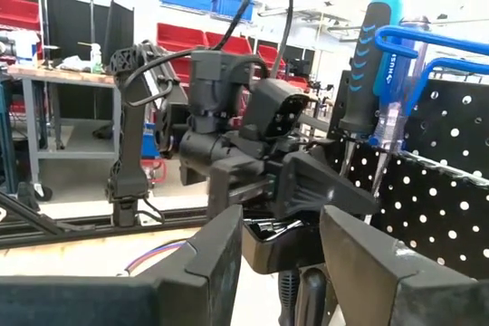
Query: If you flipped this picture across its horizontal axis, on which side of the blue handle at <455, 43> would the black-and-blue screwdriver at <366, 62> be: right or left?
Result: left
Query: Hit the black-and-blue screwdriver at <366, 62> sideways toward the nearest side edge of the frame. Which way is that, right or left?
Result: right
